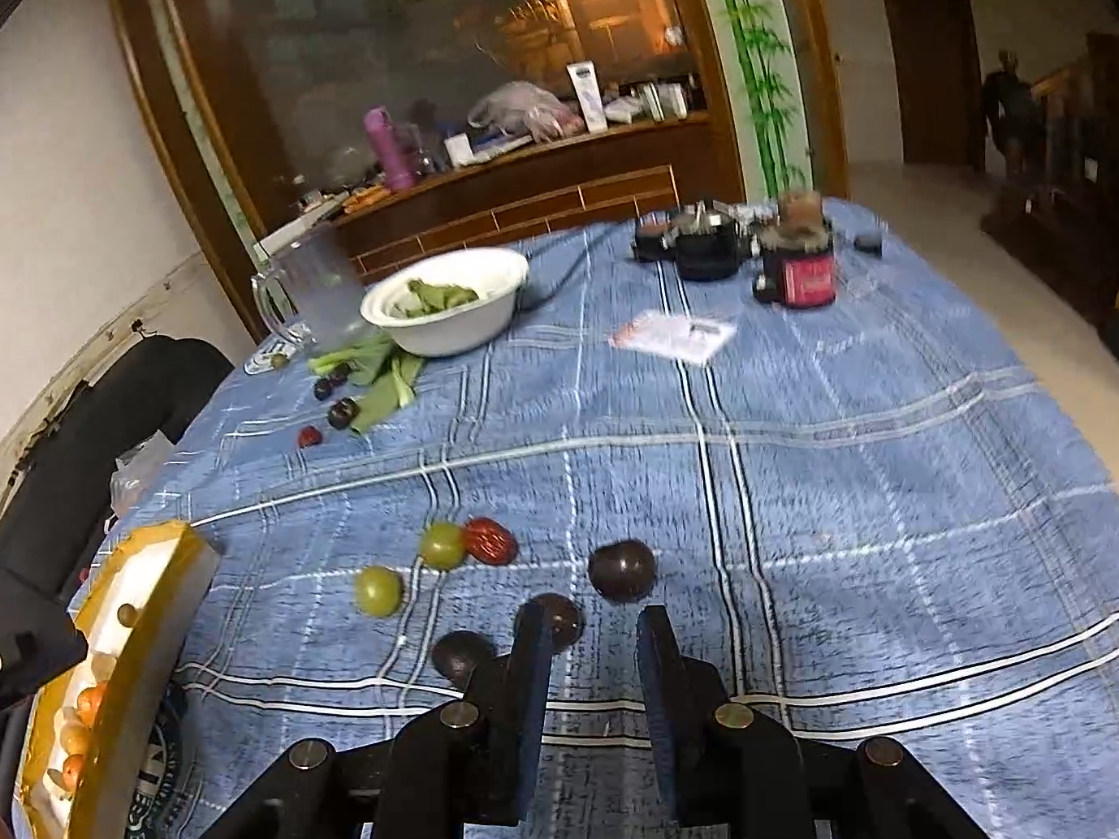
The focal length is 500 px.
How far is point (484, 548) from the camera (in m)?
0.238
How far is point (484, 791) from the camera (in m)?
0.066
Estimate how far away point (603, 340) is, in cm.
37.0
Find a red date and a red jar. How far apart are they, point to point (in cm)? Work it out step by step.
Red date: at (489, 540), depth: about 23.9 cm
Red jar: at (800, 271), depth: about 31.5 cm
Difference across the image: about 27.3 cm
Depth difference = 31.5 - 23.9 = 7.6 cm
Total distance = sqrt(difference across the image^2 + depth difference^2) = sqrt(27.3^2 + 7.6^2) = 28.3 cm
